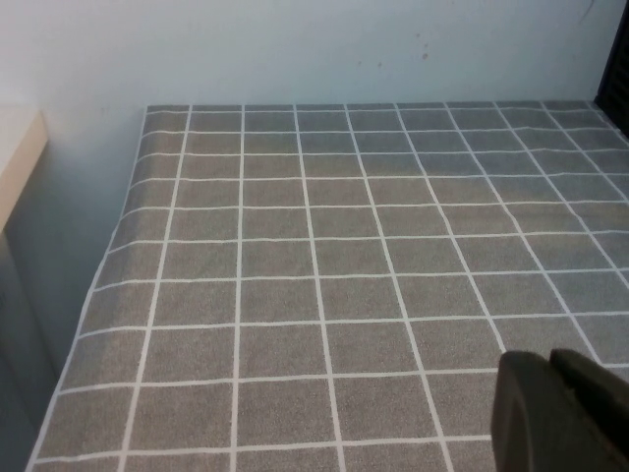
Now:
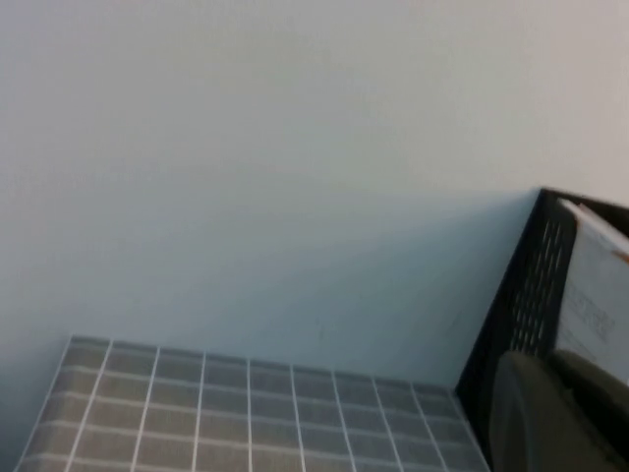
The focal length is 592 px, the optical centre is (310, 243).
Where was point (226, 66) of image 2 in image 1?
out of view
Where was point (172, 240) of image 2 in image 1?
out of view
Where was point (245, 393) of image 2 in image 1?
[348, 134]
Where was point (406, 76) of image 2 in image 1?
out of view
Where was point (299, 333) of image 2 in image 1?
[399, 61]
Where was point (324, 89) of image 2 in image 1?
out of view
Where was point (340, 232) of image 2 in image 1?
out of view
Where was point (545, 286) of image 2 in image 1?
out of view
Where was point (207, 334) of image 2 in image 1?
[293, 81]
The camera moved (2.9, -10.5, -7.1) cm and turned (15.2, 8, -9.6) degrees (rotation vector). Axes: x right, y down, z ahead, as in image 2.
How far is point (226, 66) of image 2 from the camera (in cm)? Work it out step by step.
Match in image 1: out of view, so can't triangulate
Estimated depth ~ 51.5 cm
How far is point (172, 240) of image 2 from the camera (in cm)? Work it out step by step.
Match in image 1: out of view, so can't triangulate
Estimated depth ~ 57.6 cm
